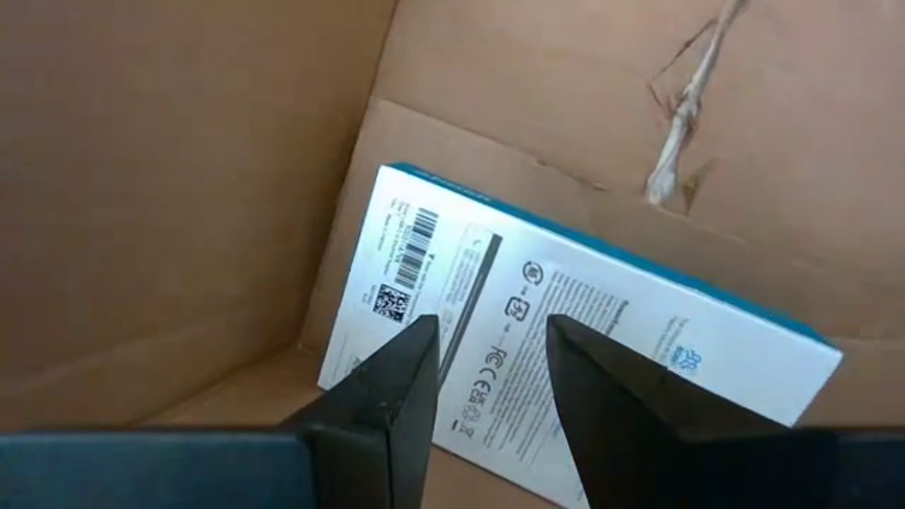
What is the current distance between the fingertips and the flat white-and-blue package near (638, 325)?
about 4.5 centimetres

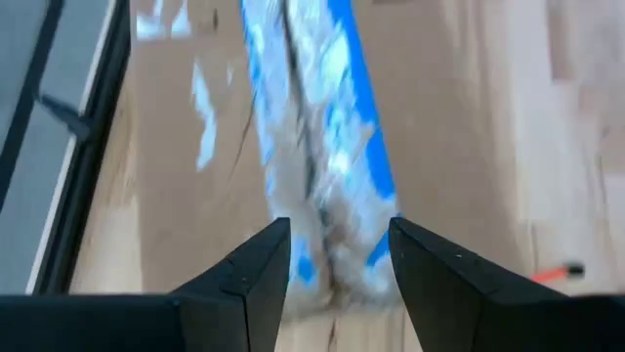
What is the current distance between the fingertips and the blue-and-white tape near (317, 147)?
about 8.7 centimetres

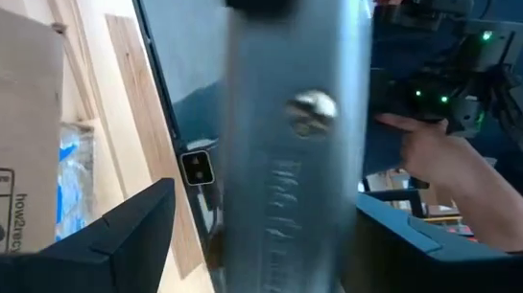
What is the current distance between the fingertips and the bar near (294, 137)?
about 5.1 centimetres

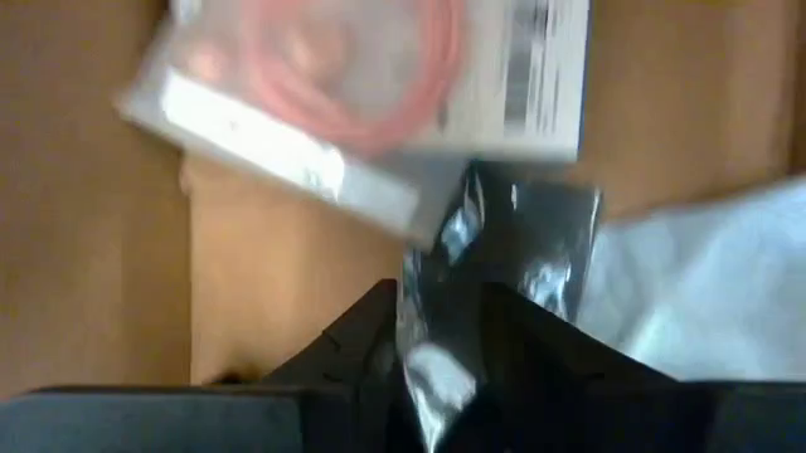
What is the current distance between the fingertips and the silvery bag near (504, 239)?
about 4.1 centimetres

